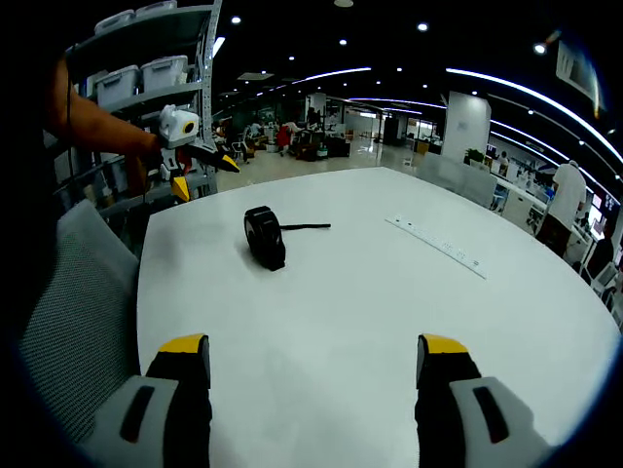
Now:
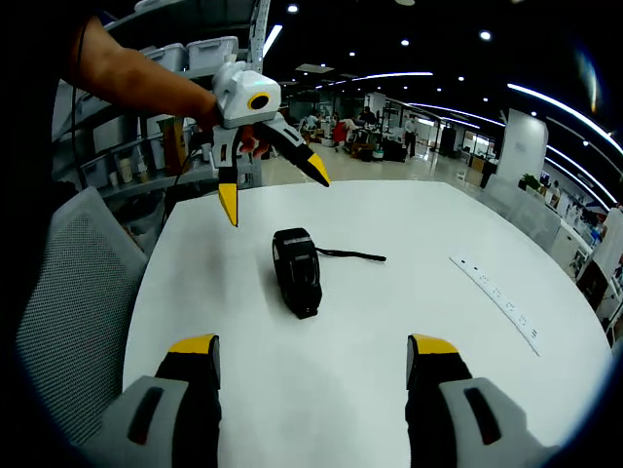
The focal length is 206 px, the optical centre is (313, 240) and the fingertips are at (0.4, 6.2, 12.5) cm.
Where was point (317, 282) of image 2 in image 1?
[281, 241]
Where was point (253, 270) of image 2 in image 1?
[230, 247]
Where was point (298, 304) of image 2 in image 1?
[269, 260]
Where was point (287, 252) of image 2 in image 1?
[257, 220]
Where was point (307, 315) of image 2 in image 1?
[277, 267]
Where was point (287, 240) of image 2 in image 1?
[256, 213]
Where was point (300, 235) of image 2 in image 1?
[264, 210]
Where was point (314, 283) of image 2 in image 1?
[278, 241]
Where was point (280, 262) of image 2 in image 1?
[253, 231]
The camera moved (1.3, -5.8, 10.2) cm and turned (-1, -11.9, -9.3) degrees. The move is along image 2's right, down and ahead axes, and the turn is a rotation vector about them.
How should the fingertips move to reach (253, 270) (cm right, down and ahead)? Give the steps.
Same point in image 1: (230, 247)
Lens distortion: small
Without the rotation = (230, 247) rotated by (1, 11.9, 9.3) degrees = (277, 234)
Disparity in y = 234 − 270 = -36 px
Pixels from centre = 234 − 240 = -6 px
Depth = (focal length × move down − pixels from centre × move ahead) ÷ disparity = (206 × (-5.8) − (-6) × 10.2) ÷ (-36) = (-1194.8 − (-61.2)) ÷ (-36) = -1133.6 ÷ (-36) = 31.5 cm
Right of the camera ≈ -9.5 cm
Down from the camera ≈ 4.7 cm
From the fingertips = (right, down, depth) − fingertips = (-9.5, 4.7, 31.5) − (0.4, 6.2, 12.5) = (-9.9, -1.5, 19.0) cm
Would closing now pinch that exact spot? no
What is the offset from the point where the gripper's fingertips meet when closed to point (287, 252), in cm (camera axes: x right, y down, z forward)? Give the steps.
Same point in image 1: (257, 220)
Lens distortion: small
Without the rotation = (257, 220) rotated by (1, 11.9, 9.3) degrees = (305, 212)
Disparity in y = 212 − 252 = -40 px
Pixels from centre = 212 − 240 = -28 px
Depth = (focal length × move down − pixels from centre × move ahead) ÷ disparity = (206 × (-5.8) − (-28) × 10.2) ÷ (-40) = (-1194.8 − (-285.6)) ÷ (-40) = -909.2 ÷ (-40) = 22.7 cm
Right of the camera = (x − centre x) × depth ÷ focal length = (287 − 313) × 22.7 ÷ 206 = -2.9 cm
Down from the camera = (y − centre y) × depth ÷ focal length = (252 − 240) × 22.7 ÷ 206 = 1.3 cm
From the fingertips = (right, down, depth) − fingertips = (-2.9, 1.3, 22.7) − (0.4, 6.2, 12.5) = (-3.3, -4.9, 10.2) cm
Would closing now pinch that exact spot? no
